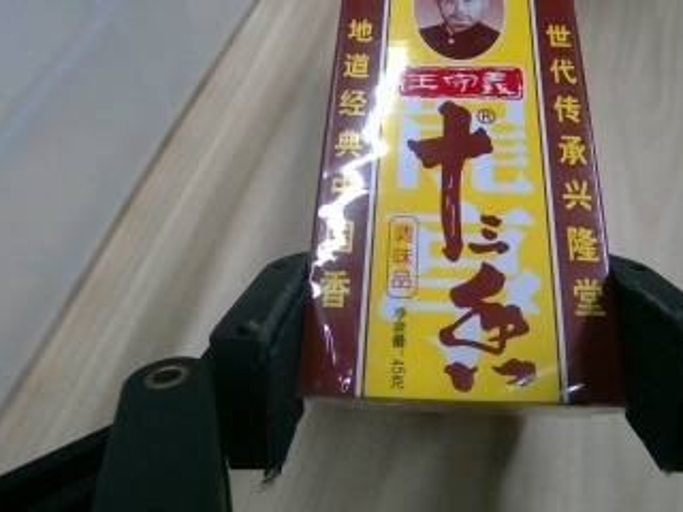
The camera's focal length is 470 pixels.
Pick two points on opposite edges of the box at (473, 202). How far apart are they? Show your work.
Actual size ~ 5.1 cm
Edge pixels: (319, 202), (600, 202)
Apparent size = 600 - 319 = 281 px
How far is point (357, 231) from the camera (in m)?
0.082
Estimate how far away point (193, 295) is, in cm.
12.4
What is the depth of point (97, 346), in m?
0.115
